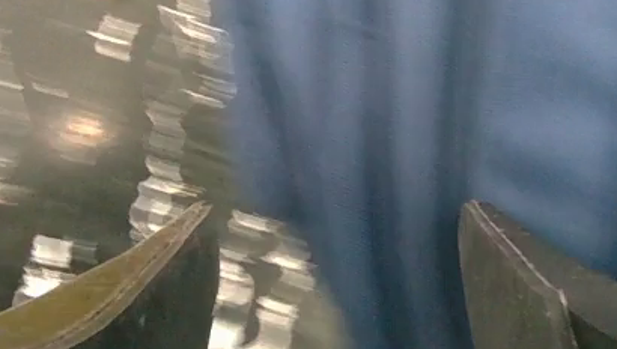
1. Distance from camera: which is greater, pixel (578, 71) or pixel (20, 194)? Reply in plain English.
pixel (20, 194)
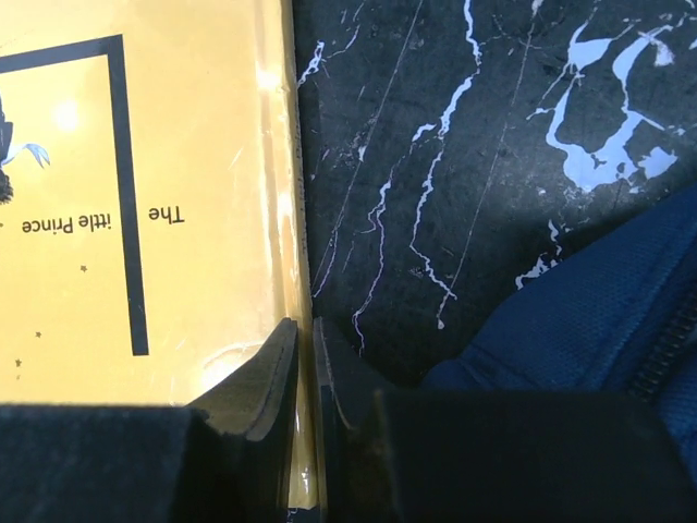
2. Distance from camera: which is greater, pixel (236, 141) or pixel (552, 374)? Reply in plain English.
pixel (236, 141)
